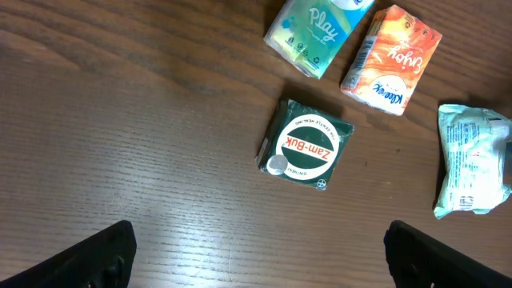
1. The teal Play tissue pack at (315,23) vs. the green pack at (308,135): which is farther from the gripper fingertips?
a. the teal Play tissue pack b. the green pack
a. the teal Play tissue pack
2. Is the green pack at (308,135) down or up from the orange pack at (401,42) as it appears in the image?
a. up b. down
b. down
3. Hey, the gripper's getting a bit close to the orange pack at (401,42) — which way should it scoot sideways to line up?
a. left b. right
b. right
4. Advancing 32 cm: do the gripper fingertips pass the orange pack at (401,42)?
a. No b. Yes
b. Yes
